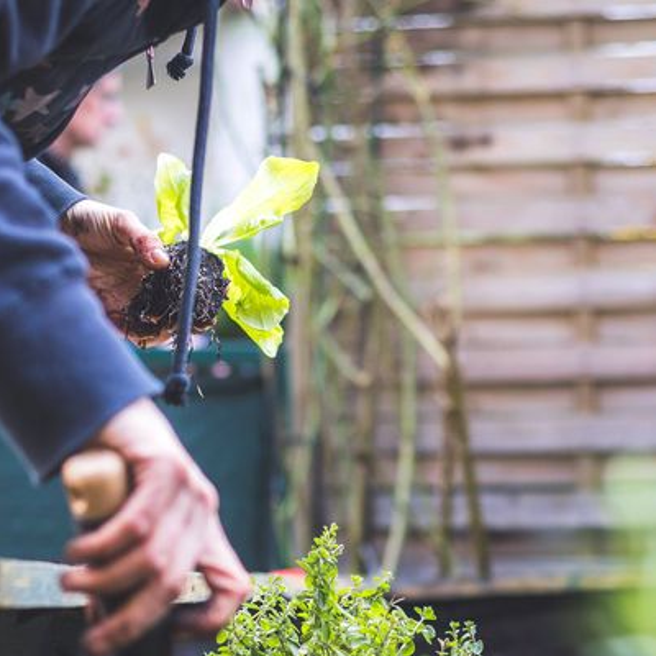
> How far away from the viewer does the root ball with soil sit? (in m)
Looks like 1.67 m.
